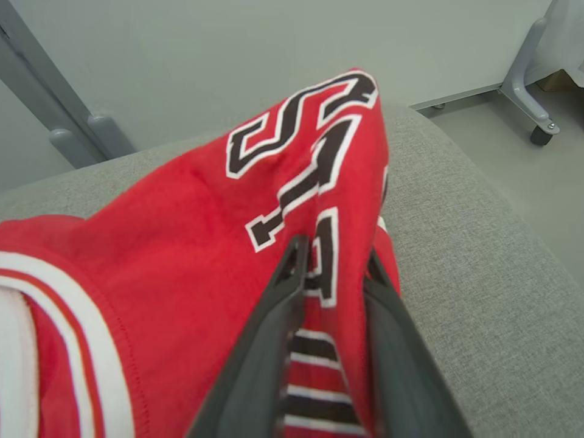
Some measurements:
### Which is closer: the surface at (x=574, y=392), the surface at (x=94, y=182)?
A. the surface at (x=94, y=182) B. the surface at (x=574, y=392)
B. the surface at (x=574, y=392)

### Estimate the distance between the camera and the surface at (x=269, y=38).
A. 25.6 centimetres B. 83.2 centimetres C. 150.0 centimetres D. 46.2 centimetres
D. 46.2 centimetres

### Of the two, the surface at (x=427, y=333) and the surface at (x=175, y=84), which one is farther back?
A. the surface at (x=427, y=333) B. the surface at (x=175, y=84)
B. the surface at (x=175, y=84)

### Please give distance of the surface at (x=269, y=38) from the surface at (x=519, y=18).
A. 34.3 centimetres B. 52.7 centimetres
B. 52.7 centimetres

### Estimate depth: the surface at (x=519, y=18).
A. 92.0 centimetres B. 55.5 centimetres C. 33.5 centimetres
B. 55.5 centimetres

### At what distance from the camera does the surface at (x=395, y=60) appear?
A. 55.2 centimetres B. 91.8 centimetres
A. 55.2 centimetres

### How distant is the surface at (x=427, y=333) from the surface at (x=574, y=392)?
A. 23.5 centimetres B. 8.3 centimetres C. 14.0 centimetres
B. 8.3 centimetres

